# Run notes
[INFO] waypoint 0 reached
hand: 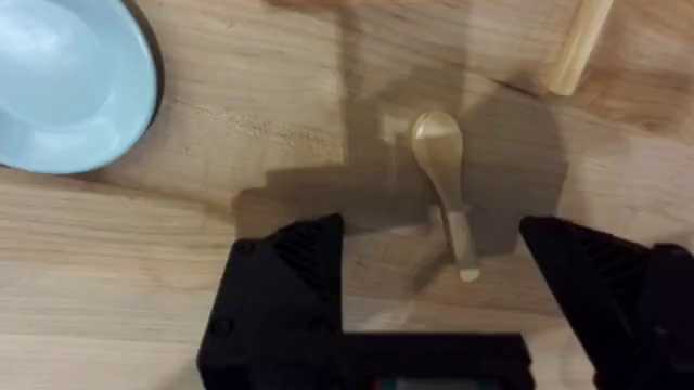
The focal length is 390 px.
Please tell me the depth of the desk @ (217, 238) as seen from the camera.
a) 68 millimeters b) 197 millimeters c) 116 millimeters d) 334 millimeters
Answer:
b) 197 millimeters
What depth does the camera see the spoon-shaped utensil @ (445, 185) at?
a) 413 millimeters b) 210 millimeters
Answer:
b) 210 millimeters
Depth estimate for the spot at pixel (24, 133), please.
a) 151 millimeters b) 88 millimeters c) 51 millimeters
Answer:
a) 151 millimeters
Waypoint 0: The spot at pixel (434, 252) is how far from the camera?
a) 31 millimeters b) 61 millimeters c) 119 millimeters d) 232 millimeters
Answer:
d) 232 millimeters
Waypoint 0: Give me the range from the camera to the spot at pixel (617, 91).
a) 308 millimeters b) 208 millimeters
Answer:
b) 208 millimeters
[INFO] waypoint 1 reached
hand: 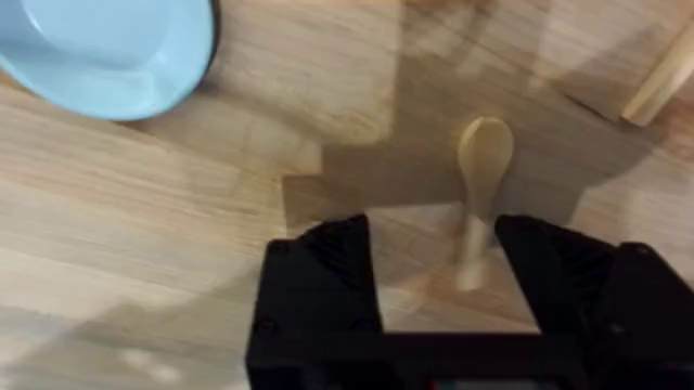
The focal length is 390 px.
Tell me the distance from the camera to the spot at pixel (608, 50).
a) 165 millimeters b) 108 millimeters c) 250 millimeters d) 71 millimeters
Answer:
a) 165 millimeters
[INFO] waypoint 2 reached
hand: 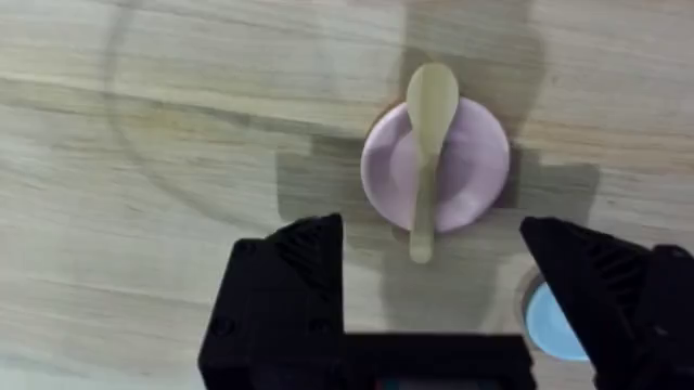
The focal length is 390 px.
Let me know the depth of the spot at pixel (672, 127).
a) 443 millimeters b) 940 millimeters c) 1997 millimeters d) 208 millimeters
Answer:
d) 208 millimeters
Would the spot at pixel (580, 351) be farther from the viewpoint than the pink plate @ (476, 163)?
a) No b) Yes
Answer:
b) Yes
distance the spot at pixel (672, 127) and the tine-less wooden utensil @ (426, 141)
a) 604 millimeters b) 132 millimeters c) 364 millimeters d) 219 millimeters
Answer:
b) 132 millimeters
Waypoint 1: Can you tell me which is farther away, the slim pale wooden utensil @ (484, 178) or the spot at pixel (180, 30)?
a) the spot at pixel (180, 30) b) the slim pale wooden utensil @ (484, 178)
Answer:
b) the slim pale wooden utensil @ (484, 178)
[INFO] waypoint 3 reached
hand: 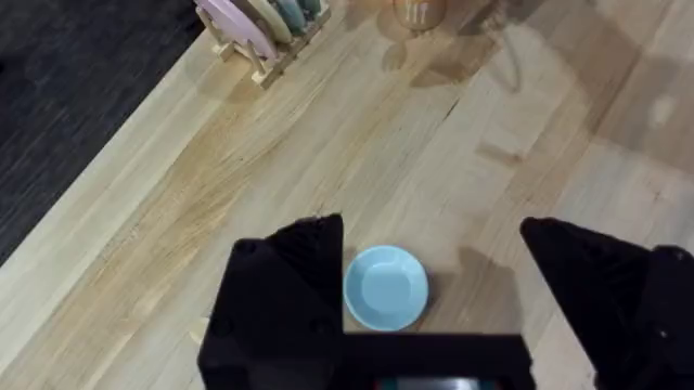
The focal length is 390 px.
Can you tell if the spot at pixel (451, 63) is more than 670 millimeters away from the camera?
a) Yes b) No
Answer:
b) No
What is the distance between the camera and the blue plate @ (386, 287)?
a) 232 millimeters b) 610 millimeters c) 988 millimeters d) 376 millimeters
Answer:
d) 376 millimeters
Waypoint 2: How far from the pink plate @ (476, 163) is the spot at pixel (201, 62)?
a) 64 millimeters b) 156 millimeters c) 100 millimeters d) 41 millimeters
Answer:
b) 156 millimeters
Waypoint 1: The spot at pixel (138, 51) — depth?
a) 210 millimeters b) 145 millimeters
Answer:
b) 145 millimeters
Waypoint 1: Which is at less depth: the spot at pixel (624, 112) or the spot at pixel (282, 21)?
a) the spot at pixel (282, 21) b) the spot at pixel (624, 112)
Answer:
a) the spot at pixel (282, 21)
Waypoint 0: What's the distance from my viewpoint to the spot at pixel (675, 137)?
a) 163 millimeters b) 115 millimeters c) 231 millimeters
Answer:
c) 231 millimeters
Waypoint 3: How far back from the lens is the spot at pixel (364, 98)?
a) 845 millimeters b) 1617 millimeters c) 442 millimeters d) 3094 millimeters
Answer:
c) 442 millimeters
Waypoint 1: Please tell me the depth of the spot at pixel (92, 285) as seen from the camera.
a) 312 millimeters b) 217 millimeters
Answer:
b) 217 millimeters
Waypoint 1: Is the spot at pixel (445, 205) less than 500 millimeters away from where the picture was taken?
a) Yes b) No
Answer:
a) Yes
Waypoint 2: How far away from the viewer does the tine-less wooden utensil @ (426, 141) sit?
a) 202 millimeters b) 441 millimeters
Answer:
a) 202 millimeters
